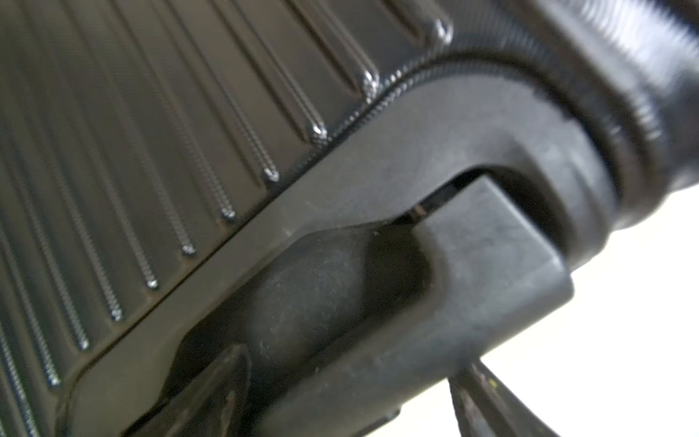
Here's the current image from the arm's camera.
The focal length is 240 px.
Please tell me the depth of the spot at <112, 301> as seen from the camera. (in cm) 8.6 cm
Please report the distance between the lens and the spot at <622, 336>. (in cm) 21.3 cm
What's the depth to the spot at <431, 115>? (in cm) 6.2 cm
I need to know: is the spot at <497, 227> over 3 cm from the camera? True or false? true
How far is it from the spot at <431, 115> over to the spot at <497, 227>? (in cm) 3.1 cm
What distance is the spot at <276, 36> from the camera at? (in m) 0.069 m
